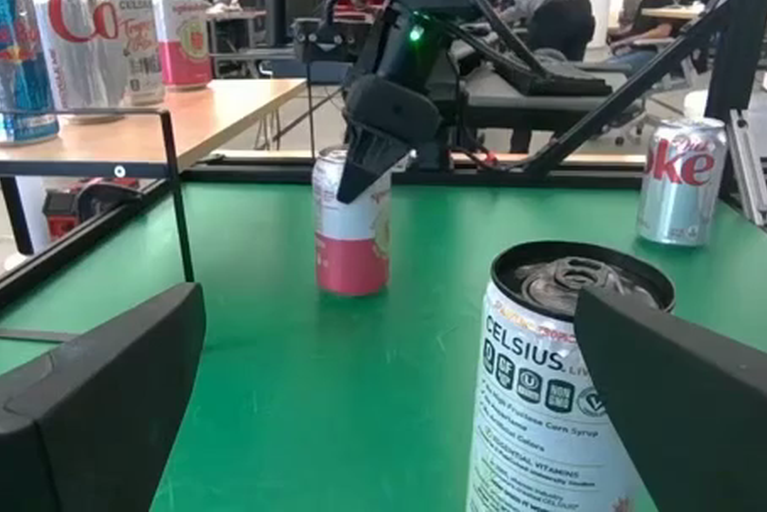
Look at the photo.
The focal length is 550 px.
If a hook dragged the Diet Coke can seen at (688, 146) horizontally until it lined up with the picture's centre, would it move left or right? Left.
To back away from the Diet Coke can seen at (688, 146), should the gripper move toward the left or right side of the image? Left.
